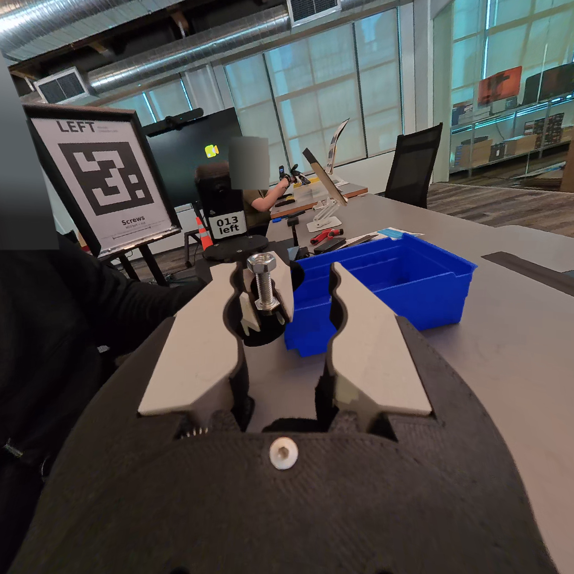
Let me know the depth of the point at column 302, row 307. (in meters) -> 0.56
Work out how far the point at column 323, row 73 is from the camera's viewpoint. (in meters) -> 4.19
Compute the depth difference, the point at column 540, row 99 minus the point at column 40, row 429. (in meters) -> 3.57
Camera distance of the point at column 136, row 108 in meters? -> 4.30
Which is closer to where the photo was taken from, the point at column 88, row 438 or the point at column 129, row 76? -> point at column 88, row 438
Estimate, in the real 3D scene, the distance from the point at column 302, row 307 to the point at column 136, row 108. (in meters) -> 5.64
How far would I have to move to get from the point at column 88, row 438 to the point at column 40, row 429 in a straight line in meters? -> 0.26
